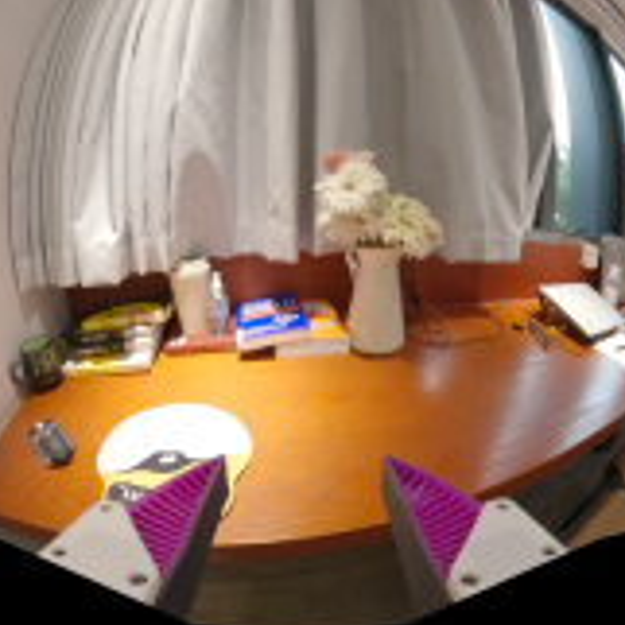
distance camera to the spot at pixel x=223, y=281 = 819 millimetres
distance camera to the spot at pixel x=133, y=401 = 531 millimetres
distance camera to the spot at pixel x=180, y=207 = 599 millimetres
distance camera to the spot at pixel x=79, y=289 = 740 millimetres
